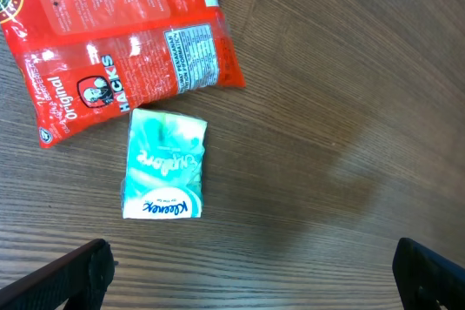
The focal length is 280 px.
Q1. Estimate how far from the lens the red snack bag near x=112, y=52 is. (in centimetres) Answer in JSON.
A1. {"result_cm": 15.9}

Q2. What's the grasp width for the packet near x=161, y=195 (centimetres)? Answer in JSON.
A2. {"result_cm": 4.9}

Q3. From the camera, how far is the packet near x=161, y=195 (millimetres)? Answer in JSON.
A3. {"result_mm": 187}

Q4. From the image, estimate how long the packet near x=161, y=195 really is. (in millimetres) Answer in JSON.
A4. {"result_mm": 71}

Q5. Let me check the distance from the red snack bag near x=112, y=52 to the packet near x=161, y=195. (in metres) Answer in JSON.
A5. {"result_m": 0.092}

